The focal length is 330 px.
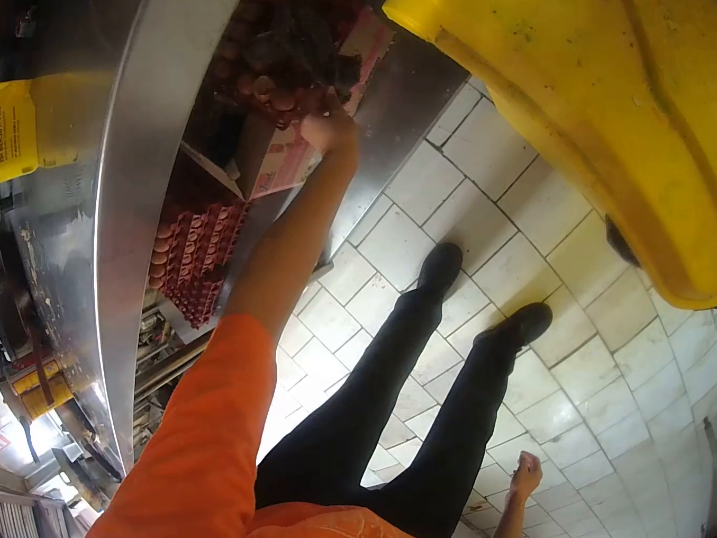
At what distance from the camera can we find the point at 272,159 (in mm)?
625

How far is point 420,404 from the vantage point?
1155 millimetres

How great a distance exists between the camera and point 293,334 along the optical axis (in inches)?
52.14

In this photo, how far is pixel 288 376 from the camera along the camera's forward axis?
1407mm

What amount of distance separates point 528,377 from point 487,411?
19.09 inches

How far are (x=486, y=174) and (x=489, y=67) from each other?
662mm

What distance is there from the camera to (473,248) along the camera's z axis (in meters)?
0.887

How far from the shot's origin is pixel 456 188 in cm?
85.0

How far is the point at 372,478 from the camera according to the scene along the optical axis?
1.399 m

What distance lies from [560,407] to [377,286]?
2.636 feet

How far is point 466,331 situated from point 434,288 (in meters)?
0.193

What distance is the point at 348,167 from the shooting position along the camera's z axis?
1.258 feet

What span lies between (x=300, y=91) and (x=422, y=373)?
970 mm

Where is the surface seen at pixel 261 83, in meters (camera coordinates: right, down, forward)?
(-0.160, -0.331, 0.490)

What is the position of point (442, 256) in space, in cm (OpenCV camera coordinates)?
(24.4, -3.5, 92.3)

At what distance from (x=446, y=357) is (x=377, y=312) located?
282 millimetres

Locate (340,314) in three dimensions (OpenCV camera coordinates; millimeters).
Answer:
(-65, 164, 1165)

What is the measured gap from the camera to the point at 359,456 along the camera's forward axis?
493 millimetres
